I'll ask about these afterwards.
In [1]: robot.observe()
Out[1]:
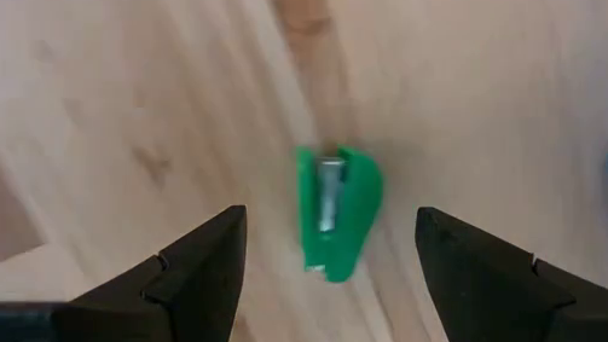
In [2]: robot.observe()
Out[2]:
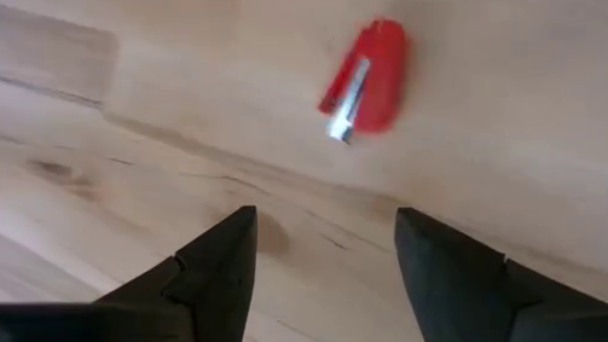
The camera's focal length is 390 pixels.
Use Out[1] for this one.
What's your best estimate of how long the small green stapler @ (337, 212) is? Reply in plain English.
Judging from the image, the small green stapler @ (337, 212) is about 4.1 cm long.
